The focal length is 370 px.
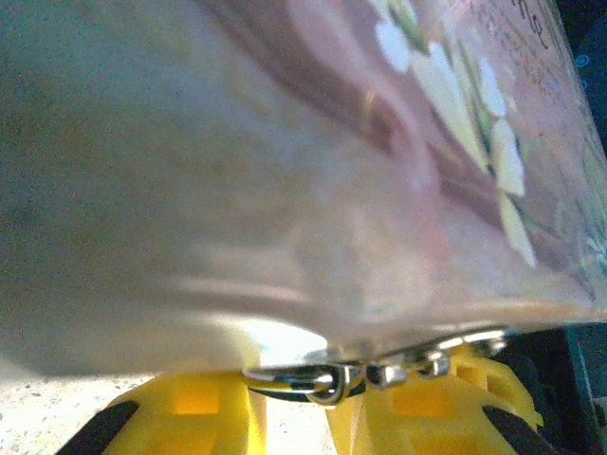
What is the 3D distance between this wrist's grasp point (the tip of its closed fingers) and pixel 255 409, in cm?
3.4

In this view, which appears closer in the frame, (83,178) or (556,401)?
(83,178)

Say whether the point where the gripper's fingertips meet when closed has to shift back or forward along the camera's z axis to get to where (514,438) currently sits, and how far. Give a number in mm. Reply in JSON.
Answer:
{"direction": "back", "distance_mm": 40}

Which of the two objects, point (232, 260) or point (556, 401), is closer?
point (232, 260)

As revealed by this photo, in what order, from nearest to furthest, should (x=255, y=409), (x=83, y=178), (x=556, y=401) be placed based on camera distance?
(x=83, y=178), (x=255, y=409), (x=556, y=401)

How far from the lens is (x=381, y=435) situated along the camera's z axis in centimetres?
5.5

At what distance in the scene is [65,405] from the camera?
5.49 inches

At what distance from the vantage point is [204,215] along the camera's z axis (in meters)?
0.04

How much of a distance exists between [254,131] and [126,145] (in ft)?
0.04

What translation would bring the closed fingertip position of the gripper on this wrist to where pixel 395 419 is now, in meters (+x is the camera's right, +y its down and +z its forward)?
(0.014, -0.003, -0.034)

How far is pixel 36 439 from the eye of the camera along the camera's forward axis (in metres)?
0.13

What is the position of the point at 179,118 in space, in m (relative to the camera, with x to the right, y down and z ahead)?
(-0.012, -0.011, 0.035)

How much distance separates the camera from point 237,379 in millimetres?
71

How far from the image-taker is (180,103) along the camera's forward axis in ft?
0.12

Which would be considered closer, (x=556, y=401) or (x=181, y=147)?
(x=181, y=147)

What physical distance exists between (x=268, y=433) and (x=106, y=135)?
5.2cm

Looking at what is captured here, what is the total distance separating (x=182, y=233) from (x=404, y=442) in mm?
48

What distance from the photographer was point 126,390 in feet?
0.52

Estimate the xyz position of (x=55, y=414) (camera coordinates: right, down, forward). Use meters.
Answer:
(-0.093, 0.070, 0.137)

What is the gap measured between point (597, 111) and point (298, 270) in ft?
2.25

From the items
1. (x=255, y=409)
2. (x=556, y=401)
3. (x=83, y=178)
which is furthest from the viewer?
(x=556, y=401)

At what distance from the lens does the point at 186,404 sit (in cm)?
6.4

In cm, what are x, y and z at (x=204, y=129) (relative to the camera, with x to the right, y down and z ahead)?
(-1.0, -1.0, 3.6)

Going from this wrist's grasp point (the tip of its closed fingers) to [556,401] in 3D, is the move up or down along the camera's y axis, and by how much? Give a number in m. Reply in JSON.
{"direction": "down", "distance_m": 0.030}

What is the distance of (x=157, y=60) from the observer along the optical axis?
3.5 cm

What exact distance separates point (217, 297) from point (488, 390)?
0.389 feet

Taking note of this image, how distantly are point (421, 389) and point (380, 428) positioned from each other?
0.02 meters
